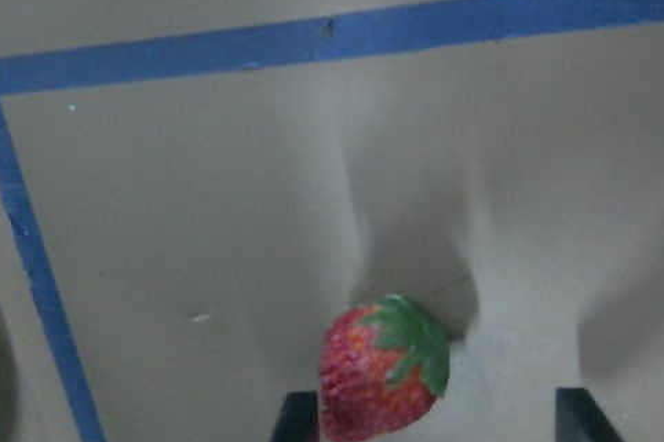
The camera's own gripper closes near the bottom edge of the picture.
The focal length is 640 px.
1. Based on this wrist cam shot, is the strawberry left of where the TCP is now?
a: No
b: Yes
b
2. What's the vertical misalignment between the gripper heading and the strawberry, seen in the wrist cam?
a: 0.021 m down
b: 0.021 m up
b
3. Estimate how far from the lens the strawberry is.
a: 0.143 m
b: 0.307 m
a
